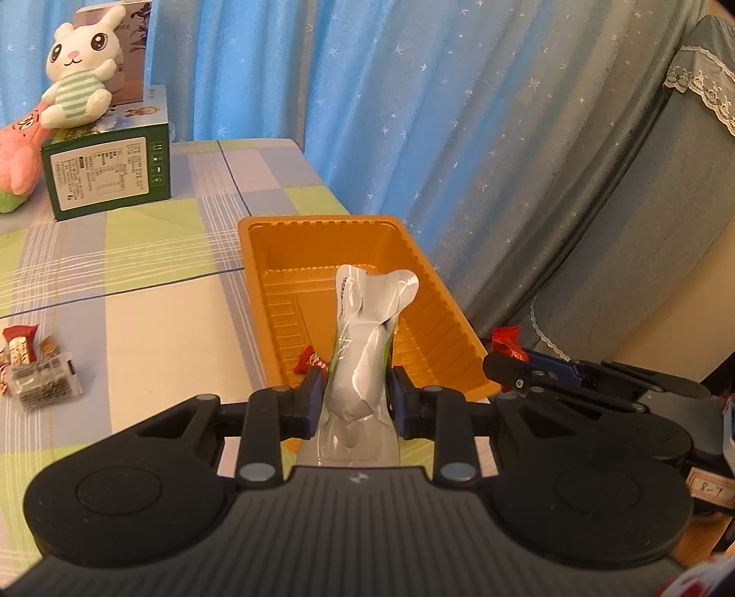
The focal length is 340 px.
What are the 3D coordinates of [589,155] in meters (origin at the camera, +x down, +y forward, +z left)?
(-0.456, 0.906, -0.787)

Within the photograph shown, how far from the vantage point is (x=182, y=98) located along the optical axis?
0.575 m

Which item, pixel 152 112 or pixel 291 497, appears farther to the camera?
pixel 152 112

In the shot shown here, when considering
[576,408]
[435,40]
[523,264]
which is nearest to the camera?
[576,408]

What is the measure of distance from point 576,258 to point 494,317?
494 mm

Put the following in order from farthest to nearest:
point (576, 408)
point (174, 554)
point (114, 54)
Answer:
point (114, 54) > point (576, 408) > point (174, 554)

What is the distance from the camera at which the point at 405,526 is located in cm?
4.6

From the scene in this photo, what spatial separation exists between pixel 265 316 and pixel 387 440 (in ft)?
0.657

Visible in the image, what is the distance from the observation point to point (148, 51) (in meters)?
0.466

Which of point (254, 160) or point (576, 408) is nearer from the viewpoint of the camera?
point (576, 408)

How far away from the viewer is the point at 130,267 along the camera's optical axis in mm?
364

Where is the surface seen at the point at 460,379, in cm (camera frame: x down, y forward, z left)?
(9.5, 34.9, -11.0)

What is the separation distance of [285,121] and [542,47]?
2.358 ft

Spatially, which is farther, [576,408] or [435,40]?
[435,40]

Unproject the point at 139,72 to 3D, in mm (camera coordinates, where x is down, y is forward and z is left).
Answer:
(-362, 397, 362)

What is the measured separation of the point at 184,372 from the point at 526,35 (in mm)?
996

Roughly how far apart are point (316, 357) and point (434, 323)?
0.466 ft

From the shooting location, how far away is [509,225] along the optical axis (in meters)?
1.019

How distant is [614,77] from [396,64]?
74.4cm

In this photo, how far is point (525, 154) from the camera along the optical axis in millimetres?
886

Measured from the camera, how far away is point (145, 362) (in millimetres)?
295

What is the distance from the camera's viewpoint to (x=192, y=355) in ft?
1.047

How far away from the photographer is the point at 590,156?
0.905 m
